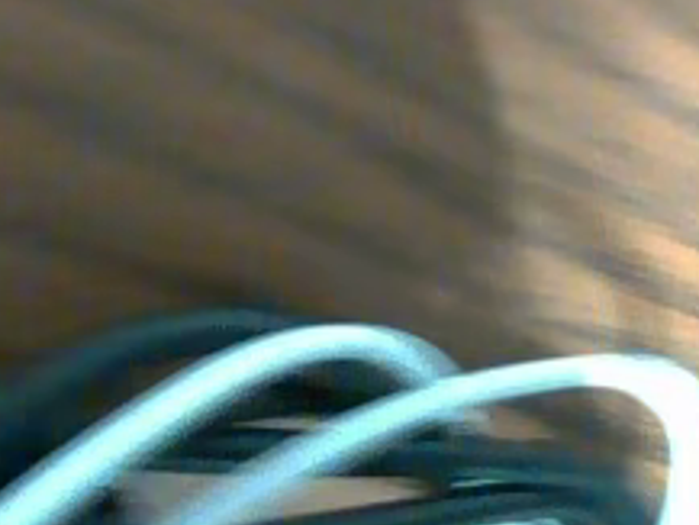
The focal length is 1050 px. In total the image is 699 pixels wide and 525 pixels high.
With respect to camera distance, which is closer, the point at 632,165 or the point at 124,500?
the point at 124,500

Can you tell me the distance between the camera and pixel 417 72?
0.371 feet

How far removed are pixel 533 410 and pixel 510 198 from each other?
1.07 inches

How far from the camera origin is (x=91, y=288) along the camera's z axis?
104 millimetres

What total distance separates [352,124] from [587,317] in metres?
0.041

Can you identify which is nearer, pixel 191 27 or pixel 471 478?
pixel 191 27

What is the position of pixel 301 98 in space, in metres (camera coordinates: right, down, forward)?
(-0.004, -0.016, 0.109)

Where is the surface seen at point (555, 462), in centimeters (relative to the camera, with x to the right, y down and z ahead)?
(2.6, 2.6, 13.1)

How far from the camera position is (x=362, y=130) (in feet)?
0.367

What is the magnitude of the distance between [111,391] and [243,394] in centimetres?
1.3

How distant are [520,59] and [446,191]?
0.057ft

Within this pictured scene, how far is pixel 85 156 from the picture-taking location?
101 millimetres

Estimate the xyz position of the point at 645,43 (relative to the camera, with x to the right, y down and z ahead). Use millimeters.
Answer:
(36, -27, 125)

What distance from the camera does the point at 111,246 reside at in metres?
0.104

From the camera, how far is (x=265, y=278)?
0.111 metres

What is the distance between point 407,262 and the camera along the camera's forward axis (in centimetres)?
11.8

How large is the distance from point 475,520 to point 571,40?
0.194ft

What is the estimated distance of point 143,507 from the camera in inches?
4.30

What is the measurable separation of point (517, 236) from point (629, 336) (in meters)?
0.024

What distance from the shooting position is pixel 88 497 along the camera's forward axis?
10.6cm

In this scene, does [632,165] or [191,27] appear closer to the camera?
[191,27]
